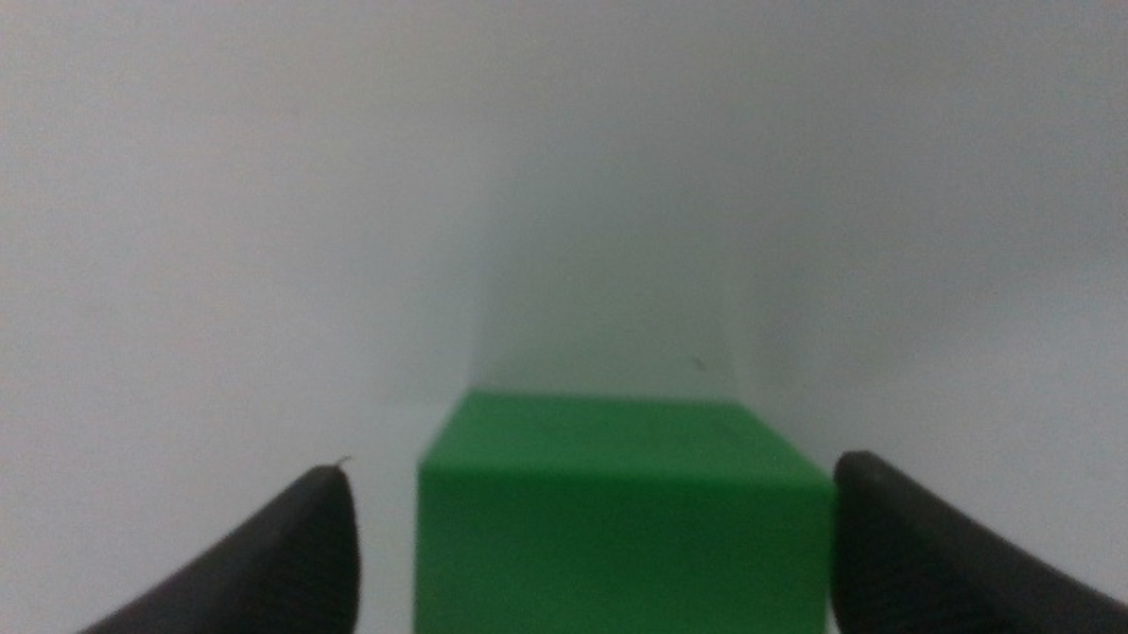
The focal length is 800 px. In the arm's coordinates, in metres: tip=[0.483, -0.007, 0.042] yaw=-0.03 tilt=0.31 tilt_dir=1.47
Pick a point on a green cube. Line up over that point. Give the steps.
Green cube: at (624, 516)
Spot straight below the gripper: (597, 512)
Gap right in the picture: about 0.003 m
Gap up in the picture: about 0.004 m
Picture right, in the arm's axes = (cos(yaw), sin(yaw)) = (cos(-0.03), sin(-0.03)) = (1.000, -0.030)
Picture up, in the arm's axes = (-sin(yaw), cos(yaw)) = (0.030, 1.000)
Move = gap right * picture right + gap up * picture up = 0.003 * (1.000, -0.030) + 0.004 * (0.030, 1.000) = (0.003, 0.004) m
New position = tip + move = (0.483, -0.007) + (0.003, 0.004) = (0.486, -0.003) m
Length of the move = sqrt(0.003^2 + 0.004^2) = 0.005 m
Lined up already (within 0.02 m)? 0.005 < 0.02, so yes
